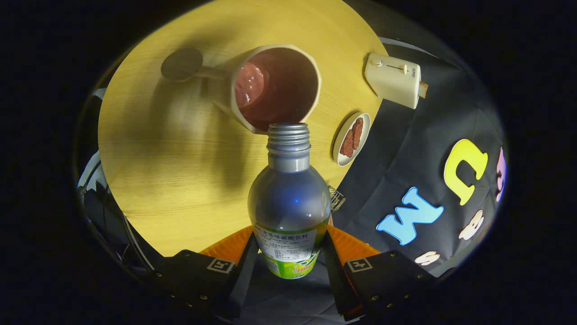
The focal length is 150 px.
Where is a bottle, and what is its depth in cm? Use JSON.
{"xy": [289, 197], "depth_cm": 8.7}
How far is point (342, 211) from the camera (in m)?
0.77
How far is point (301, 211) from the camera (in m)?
0.09
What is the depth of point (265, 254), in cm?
11.6
